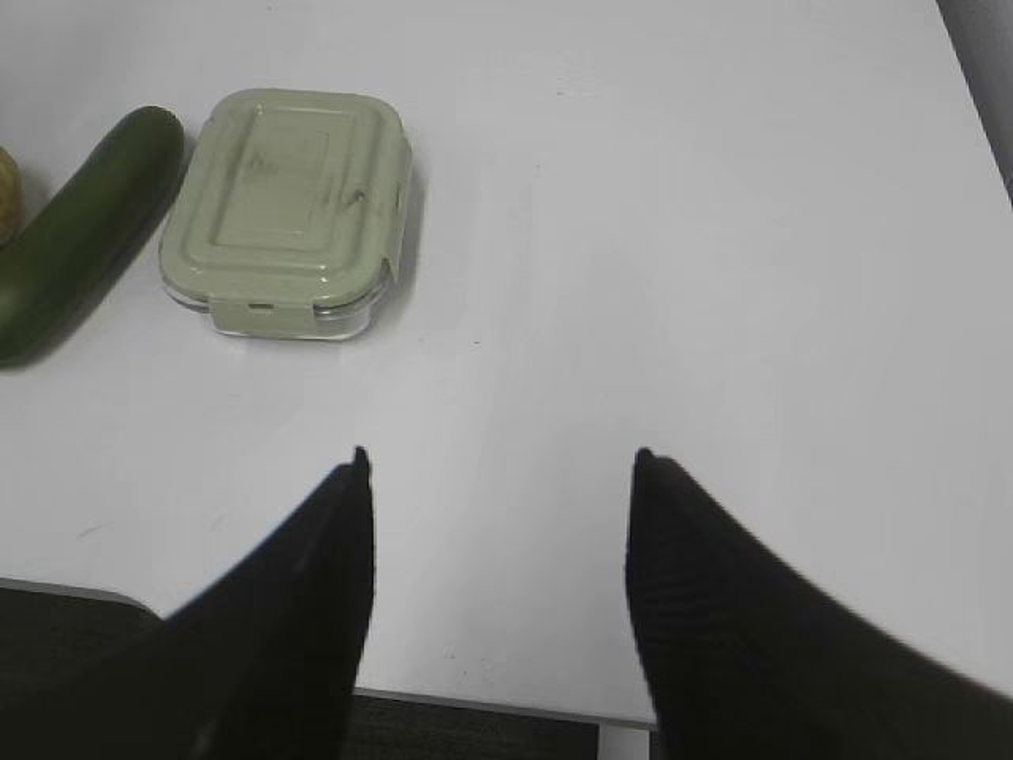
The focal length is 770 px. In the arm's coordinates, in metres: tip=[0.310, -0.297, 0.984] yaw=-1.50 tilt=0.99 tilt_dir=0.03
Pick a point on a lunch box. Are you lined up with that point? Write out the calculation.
Lunch box: at (287, 206)
Spot straight below the gripper: (458, 714)
Offset right in the image: about -0.085 m
Offset up in the image: about 0.210 m
Image right, in the arm's axes = (cos(yaw), sin(yaw)) = (cos(-1.50), sin(-1.50)) = (0.071, -0.997)
Image up, in the arm's axes = (-sin(yaw), cos(yaw)) = (0.997, 0.071)
Move = offset right * image right + offset up * image up = -0.085 * (0.071, -0.997) + 0.210 * (0.997, 0.071) = (0.203, 0.100) m
Goal = tip + move = (0.310, -0.297) + (0.203, 0.100) = (0.513, -0.197) m
Distance to move = sqrt(0.203^2 + 0.100^2) = 0.226 m
Lined up (within 0.02 m)? 0.226 >= 0.02, so no
